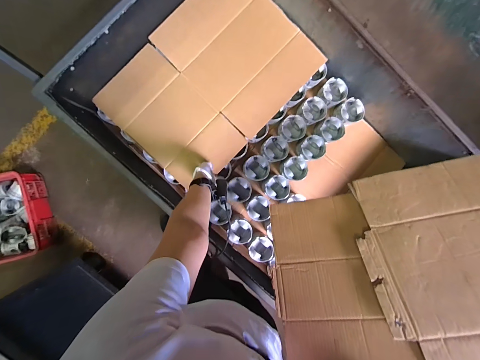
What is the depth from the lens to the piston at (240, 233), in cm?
85.3
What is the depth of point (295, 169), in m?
0.830
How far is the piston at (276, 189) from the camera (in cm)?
85.3
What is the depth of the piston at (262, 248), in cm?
85.6
